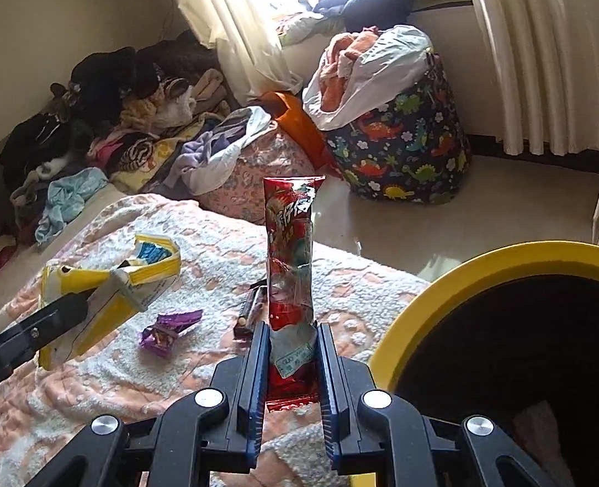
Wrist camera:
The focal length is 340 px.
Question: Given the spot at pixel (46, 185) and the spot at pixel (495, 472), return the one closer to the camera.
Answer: the spot at pixel (495, 472)

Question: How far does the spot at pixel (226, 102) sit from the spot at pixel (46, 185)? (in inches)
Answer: roughly 42.1 inches

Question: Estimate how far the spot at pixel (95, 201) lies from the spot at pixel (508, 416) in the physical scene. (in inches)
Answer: roughly 56.3 inches

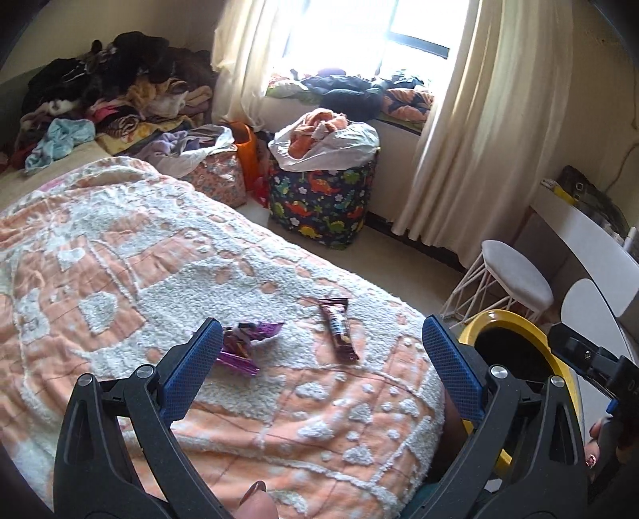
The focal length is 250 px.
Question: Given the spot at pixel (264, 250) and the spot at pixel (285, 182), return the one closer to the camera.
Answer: the spot at pixel (264, 250)

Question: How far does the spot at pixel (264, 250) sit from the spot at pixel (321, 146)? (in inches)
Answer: roughly 30.8 inches

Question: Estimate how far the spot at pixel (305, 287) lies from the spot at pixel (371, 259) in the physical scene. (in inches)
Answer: roughly 39.5 inches

